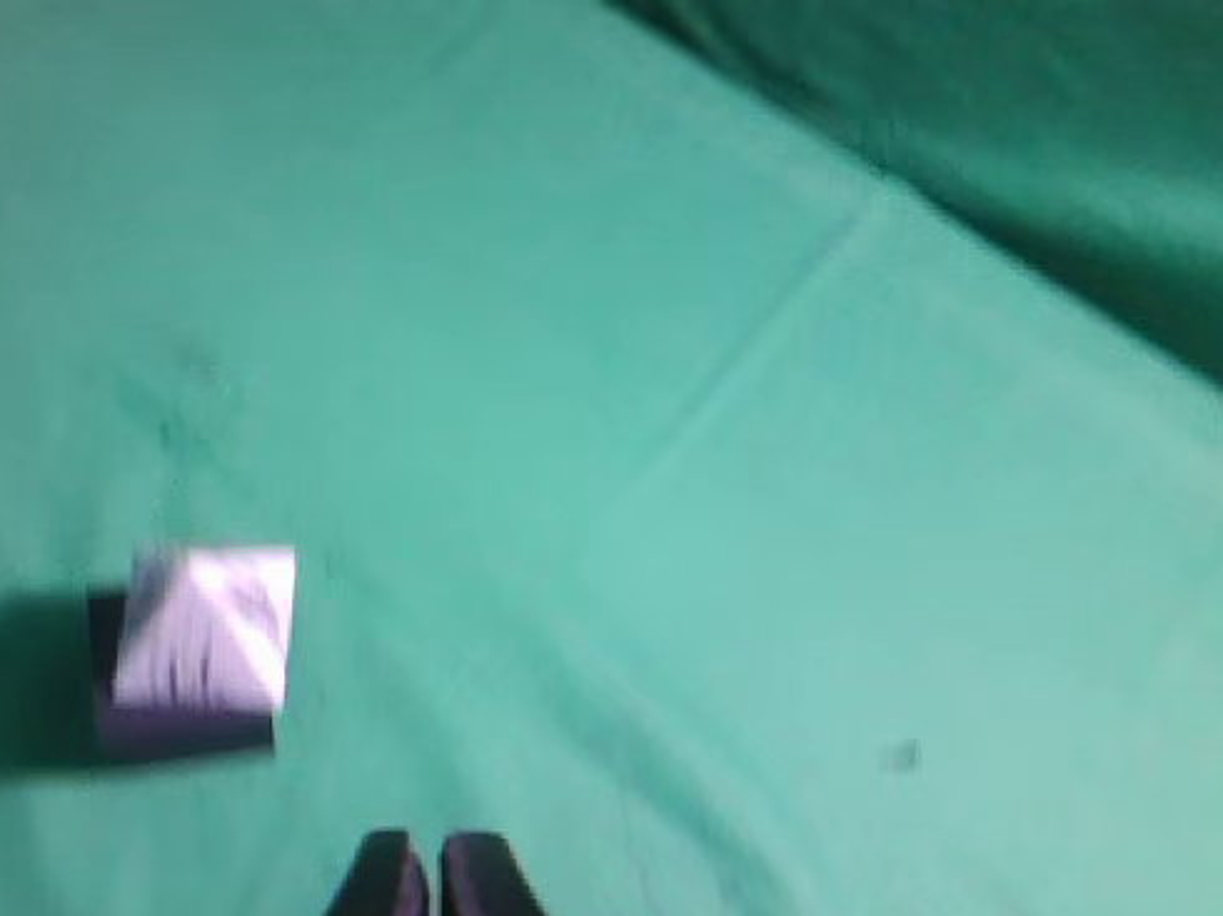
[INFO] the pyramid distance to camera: 42 centimetres
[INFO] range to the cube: 44 centimetres
